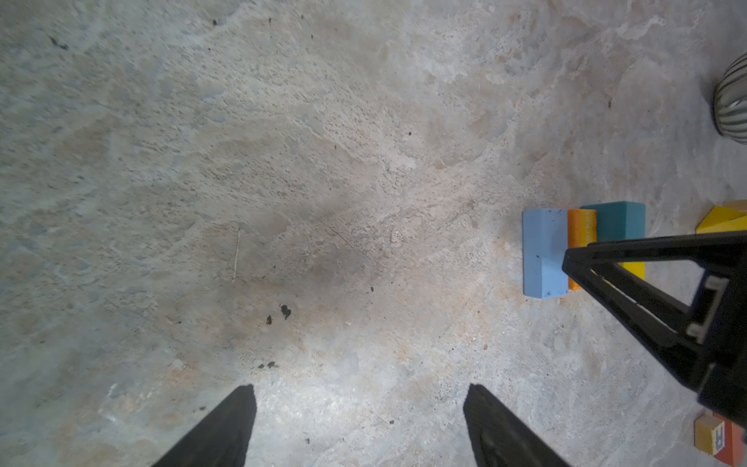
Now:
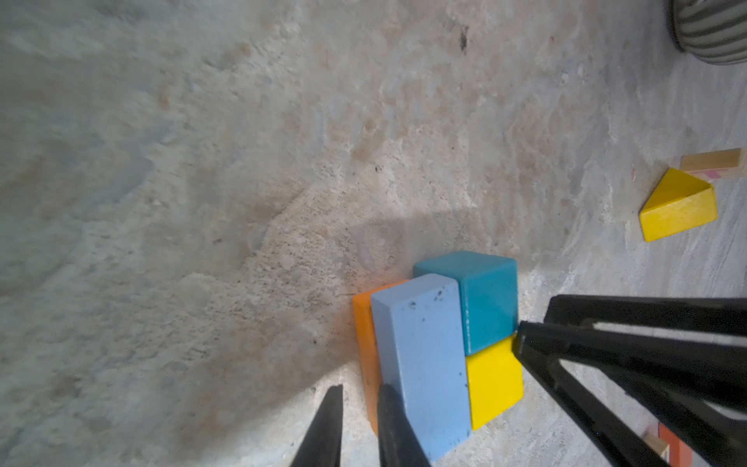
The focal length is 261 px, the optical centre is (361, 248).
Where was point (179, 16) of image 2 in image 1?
[523, 75]
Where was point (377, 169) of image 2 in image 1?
[571, 153]
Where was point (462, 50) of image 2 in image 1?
[609, 108]
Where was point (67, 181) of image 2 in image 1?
[487, 125]
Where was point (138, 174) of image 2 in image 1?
[503, 128]
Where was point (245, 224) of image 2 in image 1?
[527, 160]
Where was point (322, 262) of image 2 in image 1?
[547, 189]
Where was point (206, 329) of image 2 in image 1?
[509, 200]
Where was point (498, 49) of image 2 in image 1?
[624, 110]
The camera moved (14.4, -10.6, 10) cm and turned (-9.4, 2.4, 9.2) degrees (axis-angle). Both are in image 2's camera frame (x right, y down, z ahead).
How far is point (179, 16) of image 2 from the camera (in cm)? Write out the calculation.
In image 1: (523, 75)
Lens distortion: small, but non-square pixels can throw off triangulation
Depth by eye ≈ 7.6 cm
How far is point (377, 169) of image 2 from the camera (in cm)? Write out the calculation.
In image 1: (571, 153)
Lens distortion: small
Without the rotation = (571, 153) rotated by (9.4, -2.4, -9.2) degrees = (549, 71)
Parallax in x = 549 − 377 = 172 px
Pixels from centre = 549 − 361 = 188 px
Depth = (focal length × move right − pixels from centre × move ahead) ÷ parallax = (261 × 14.4 − 188 × 10) ÷ 172 = (3758.4 − 1880) ÷ 172 = 1878.4 ÷ 172 = 10.9 cm
